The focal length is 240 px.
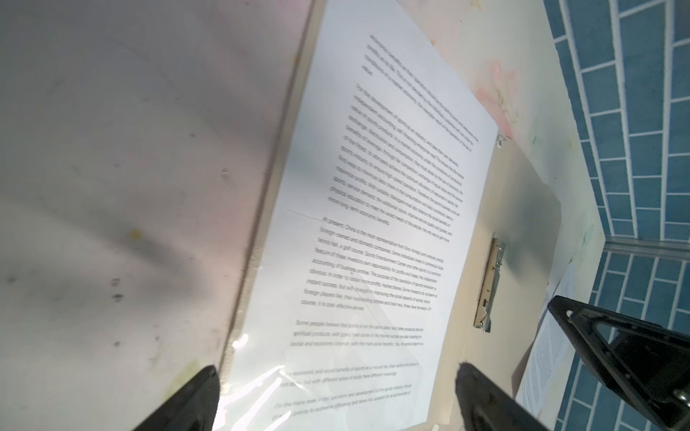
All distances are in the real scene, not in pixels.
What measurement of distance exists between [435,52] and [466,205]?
0.134 m

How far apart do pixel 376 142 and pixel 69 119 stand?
0.507ft

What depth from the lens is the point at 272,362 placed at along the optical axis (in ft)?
0.491

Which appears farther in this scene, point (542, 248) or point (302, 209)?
point (542, 248)

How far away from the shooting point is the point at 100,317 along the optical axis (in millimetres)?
103

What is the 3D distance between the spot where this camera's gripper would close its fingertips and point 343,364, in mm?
98

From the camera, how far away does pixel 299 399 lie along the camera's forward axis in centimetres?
16.4

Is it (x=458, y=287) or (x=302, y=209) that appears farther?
(x=458, y=287)

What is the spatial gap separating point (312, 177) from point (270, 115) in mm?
39

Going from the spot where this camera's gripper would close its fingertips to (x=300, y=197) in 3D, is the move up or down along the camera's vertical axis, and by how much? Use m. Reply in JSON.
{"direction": "up", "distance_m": 0.071}

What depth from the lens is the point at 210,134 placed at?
4.59 inches

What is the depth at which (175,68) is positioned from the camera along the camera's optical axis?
107 mm

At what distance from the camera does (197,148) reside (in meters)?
0.115

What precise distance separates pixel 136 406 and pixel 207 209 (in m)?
0.092

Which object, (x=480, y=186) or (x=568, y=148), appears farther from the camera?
(x=568, y=148)

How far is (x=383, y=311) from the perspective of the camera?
200 millimetres

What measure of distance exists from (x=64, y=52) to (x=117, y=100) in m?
0.018

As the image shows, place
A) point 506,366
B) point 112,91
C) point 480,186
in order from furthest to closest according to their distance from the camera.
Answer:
point 506,366 > point 480,186 > point 112,91

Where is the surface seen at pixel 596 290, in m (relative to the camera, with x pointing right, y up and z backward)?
(0.733, -0.149, -0.678)

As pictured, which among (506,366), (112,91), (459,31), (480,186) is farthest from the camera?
(506,366)

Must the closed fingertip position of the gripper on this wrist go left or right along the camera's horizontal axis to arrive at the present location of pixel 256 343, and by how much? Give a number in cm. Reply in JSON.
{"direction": "left", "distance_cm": 4.6}

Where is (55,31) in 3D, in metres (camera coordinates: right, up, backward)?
(-0.100, 0.068, -0.087)

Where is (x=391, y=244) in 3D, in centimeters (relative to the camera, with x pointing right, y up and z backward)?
(4.4, -0.9, -19.5)

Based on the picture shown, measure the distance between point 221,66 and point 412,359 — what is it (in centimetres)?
25.5

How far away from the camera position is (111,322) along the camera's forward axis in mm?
105

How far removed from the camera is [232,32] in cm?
11.6

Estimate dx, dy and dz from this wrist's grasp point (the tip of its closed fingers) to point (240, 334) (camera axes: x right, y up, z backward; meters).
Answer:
(-0.053, -0.002, -0.042)
